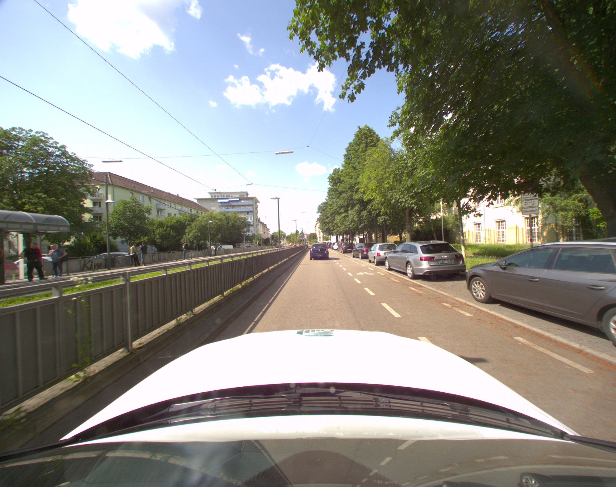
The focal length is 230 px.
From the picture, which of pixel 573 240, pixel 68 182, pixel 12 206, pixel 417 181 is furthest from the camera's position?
pixel 68 182

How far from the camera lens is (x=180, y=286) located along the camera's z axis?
12.8ft

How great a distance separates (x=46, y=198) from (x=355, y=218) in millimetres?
27982

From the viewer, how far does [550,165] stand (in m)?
6.32

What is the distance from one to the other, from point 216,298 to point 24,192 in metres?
27.6

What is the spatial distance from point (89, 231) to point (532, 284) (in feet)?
113

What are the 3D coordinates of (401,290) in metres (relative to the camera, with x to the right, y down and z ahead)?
(2.76, 1.49, 7.16)

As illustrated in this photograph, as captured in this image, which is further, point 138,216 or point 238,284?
point 138,216

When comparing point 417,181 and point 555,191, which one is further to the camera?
point 555,191

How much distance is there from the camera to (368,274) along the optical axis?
10.8 metres

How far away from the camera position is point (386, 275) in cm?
1048

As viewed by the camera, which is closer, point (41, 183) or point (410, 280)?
point (410, 280)

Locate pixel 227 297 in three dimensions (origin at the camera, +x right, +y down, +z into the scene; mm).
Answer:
(-2071, 1327, 5640)

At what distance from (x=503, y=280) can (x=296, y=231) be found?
28111 millimetres

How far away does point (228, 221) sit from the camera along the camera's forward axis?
66458mm

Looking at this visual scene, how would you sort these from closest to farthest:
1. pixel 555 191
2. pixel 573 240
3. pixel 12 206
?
pixel 573 240, pixel 555 191, pixel 12 206

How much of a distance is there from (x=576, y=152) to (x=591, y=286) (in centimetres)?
254

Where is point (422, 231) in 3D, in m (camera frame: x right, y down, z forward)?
(20.60, -1.88, 43.14)

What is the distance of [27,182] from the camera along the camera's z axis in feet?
64.7

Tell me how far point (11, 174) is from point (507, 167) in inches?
1268

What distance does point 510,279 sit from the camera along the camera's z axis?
15.3 ft

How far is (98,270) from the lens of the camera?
583 inches

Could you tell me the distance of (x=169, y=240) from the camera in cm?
4251
